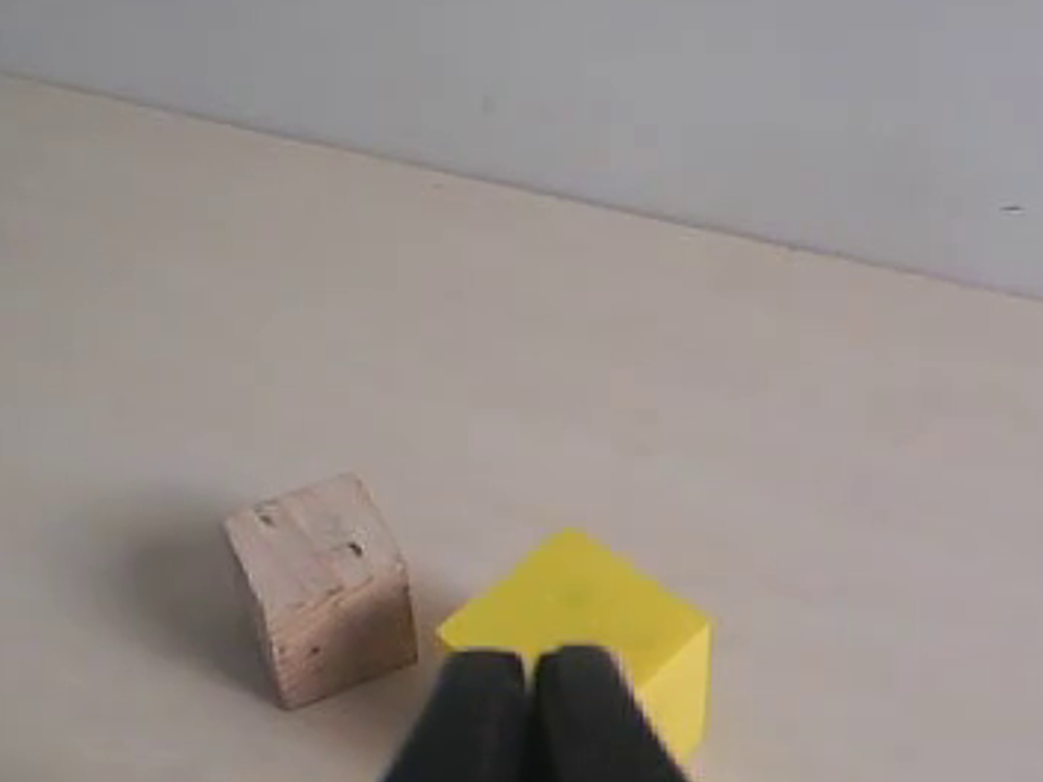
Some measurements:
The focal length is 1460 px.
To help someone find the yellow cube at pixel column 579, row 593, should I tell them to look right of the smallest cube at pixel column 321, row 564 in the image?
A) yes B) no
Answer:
A)
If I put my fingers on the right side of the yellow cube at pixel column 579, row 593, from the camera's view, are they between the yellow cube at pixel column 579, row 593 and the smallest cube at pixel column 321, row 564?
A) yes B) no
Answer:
B)
